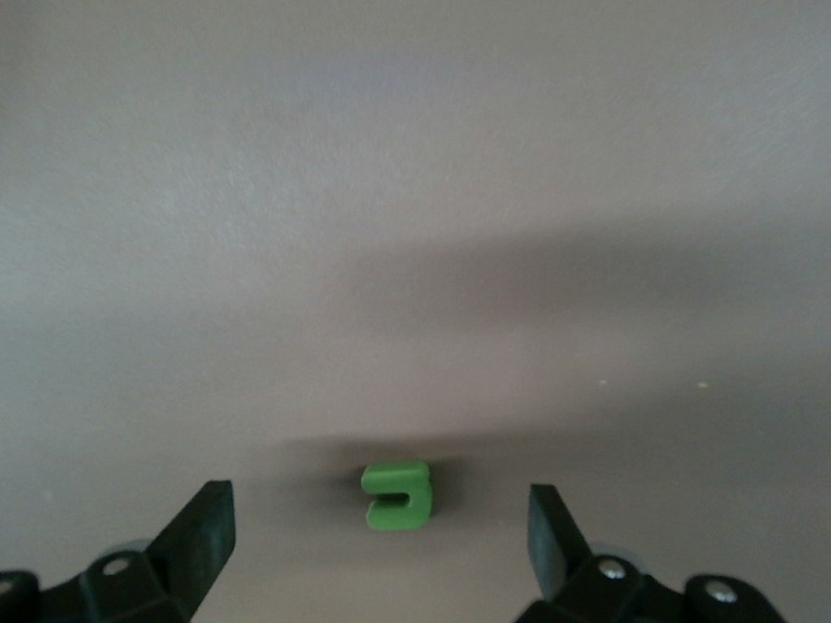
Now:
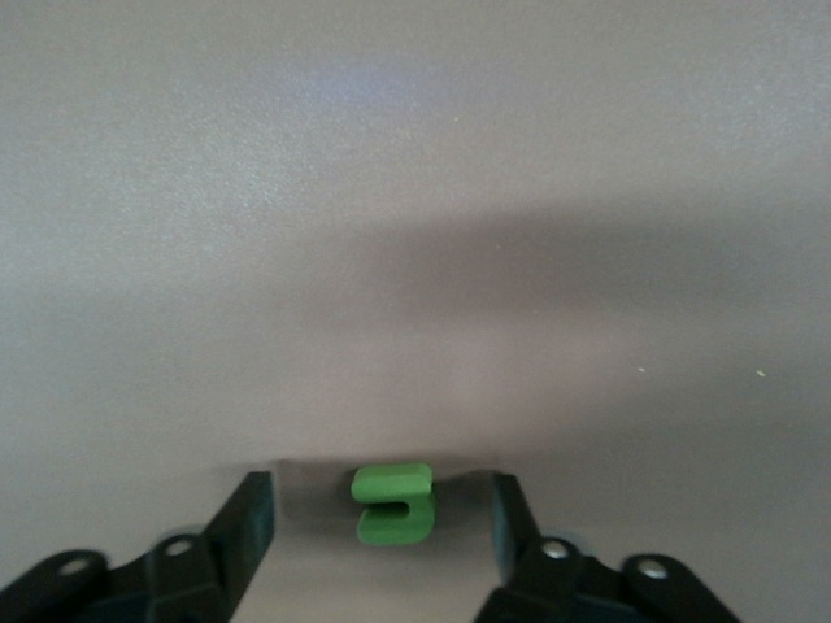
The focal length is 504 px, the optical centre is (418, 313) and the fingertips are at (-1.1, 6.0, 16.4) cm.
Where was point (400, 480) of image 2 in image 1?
[403, 475]
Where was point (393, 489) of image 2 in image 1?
[397, 482]
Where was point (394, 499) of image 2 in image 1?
[397, 490]
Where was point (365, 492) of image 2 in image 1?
[373, 485]
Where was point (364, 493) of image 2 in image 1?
[372, 486]
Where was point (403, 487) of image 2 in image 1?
[405, 481]
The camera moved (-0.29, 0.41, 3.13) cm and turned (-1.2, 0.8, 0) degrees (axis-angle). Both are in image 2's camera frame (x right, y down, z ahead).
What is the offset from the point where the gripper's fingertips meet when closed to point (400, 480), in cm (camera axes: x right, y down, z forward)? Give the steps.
Same point in image 1: (403, 475)
Lens distortion: small, but the point shifts too little to triangulate reliably
Depth by eye ≈ 14.9 cm
Right of the camera = (x - centre x) · depth / focal length = (400 - 418) · 14.9 / 504 = -0.5 cm
Down from the camera = (y - centre y) · depth / focal length = (480 - 313) · 14.9 / 504 = 4.9 cm
Offset = (right, down, depth) - fingertips = (-0.5, 4.9, 14.9) - (-1.1, 6.0, 16.4) = (0.6, -1.1, -1.5) cm
Between the fingers? maybe
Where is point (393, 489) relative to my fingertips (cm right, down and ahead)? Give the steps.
Same point in image 1: (397, 482)
Lens distortion: small
With the camera's turn undone = (397, 482) rotated by (1.2, -0.8, 0) degrees = (390, 470)
Shift in y = 470 - 489 = -19 px
Pixels from centre = 470 - 313 = 157 px
Depth = (focal length · move down - pixels from centre · move ahead) / shift = (504 · 0.41 - 157 · 3.13) / (-19) = (206.64 - 491.41) / (-19) = -284.77 / (-19) = 15.0 cm
Right of the camera = (x - centre x) · depth / focal length = (393 - 418) · 15.0 / 504 = -0.7 cm
Down from the camera = (y - centre y) · depth / focal length = (489 - 313) · 15.0 / 504 = 5.2 cm
Offset = (right, down, depth) - fingertips = (-0.7, 5.2, 15.0) - (-1.1, 6.0, 16.4) = (0.4, -0.8, -1.4) cm
Between the fingers? yes
